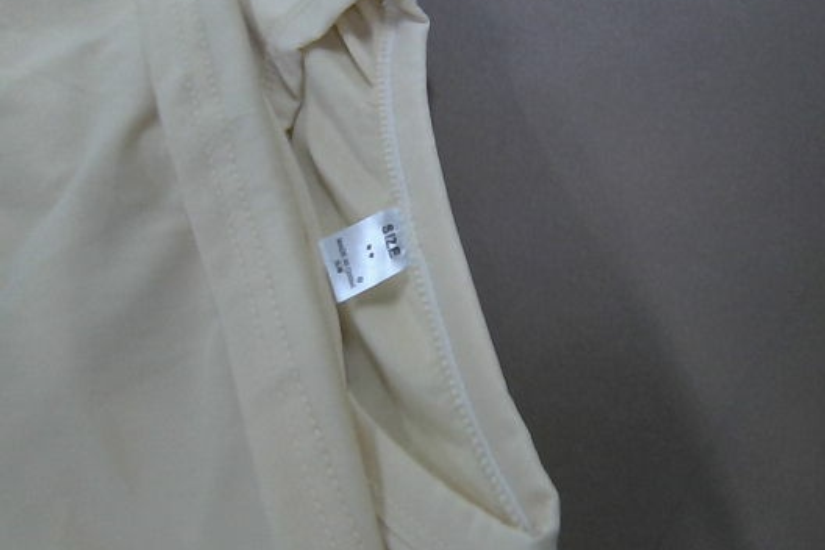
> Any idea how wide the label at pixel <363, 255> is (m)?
0.025 m.
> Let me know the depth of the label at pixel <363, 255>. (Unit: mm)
212 mm.
